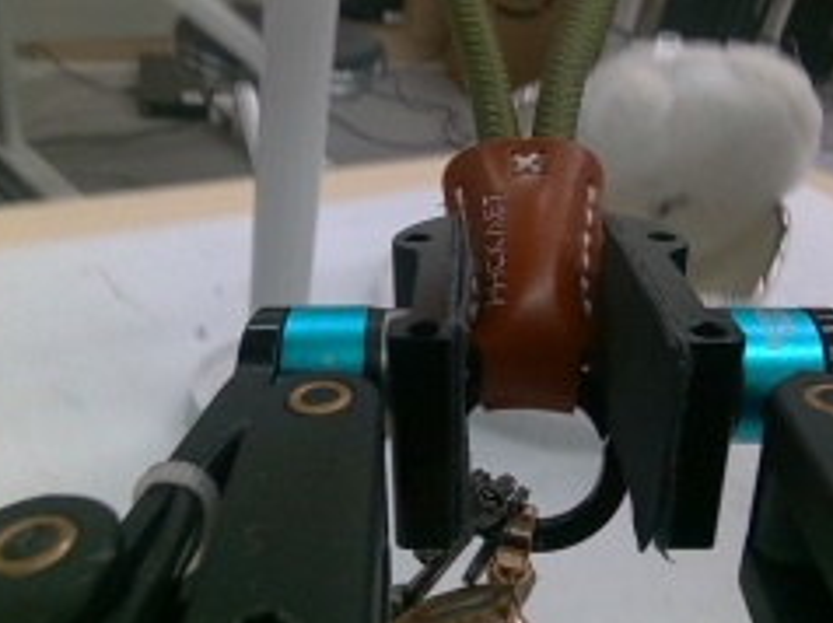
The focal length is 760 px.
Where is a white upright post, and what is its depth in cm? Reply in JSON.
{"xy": [302, 82], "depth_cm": 21.9}
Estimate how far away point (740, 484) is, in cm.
30.2
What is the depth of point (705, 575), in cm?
26.1
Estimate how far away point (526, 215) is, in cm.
10.4
